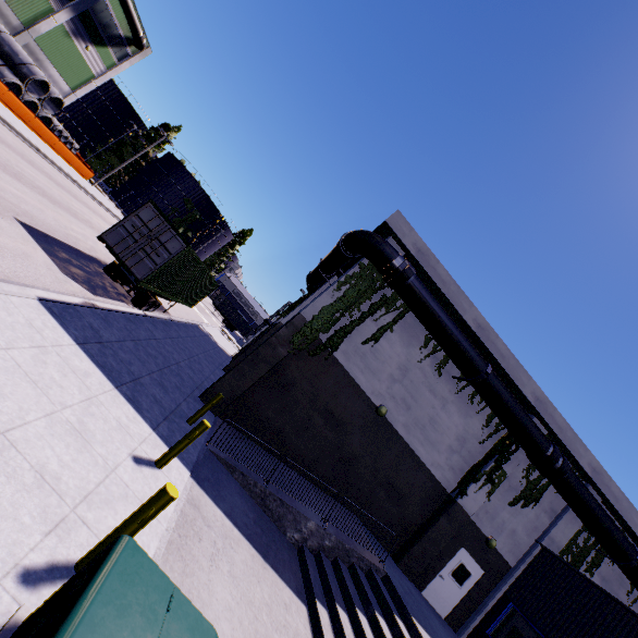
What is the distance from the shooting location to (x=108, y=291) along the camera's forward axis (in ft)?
45.2

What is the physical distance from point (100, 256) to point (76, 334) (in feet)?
37.2

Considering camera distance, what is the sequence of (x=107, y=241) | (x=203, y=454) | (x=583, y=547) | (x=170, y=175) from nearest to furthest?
1. (x=203, y=454)
2. (x=107, y=241)
3. (x=583, y=547)
4. (x=170, y=175)

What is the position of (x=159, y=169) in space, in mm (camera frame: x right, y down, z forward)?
(-26681, -25106, 57196)

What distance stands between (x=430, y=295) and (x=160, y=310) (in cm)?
1538

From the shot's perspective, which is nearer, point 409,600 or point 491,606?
point 409,600

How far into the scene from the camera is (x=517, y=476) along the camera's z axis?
1535cm

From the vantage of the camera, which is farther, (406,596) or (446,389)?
(446,389)

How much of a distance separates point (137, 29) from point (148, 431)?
1731 inches

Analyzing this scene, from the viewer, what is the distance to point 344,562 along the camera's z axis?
10.6m

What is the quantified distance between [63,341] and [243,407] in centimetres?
756

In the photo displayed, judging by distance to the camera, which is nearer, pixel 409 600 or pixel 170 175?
pixel 409 600

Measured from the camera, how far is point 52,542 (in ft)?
12.3

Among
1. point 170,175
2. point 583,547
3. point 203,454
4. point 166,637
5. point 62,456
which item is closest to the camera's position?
point 166,637

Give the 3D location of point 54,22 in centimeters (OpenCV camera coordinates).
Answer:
(-2355, -2650, 2997)

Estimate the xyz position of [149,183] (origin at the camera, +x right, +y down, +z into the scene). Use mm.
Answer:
(-27805, -22323, 56197)

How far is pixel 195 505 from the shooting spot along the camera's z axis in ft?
23.1

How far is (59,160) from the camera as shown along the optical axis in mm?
28416

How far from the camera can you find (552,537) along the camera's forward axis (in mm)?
15294

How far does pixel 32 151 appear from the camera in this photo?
71.7 feet

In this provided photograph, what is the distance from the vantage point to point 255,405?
1372cm

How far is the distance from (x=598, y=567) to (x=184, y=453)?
61.9 feet

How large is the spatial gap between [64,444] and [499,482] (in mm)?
15759
